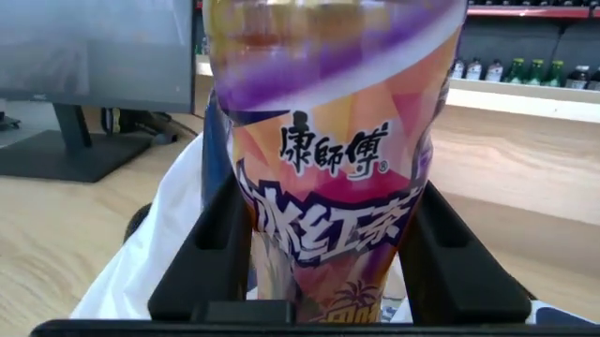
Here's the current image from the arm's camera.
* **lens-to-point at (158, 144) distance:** 64.1 cm
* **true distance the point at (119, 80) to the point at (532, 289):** 58.7 cm
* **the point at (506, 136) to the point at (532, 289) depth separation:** 6.8 cm
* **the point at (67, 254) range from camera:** 34.7 cm
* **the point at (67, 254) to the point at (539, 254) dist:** 55.9 cm
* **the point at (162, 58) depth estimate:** 43.6 cm
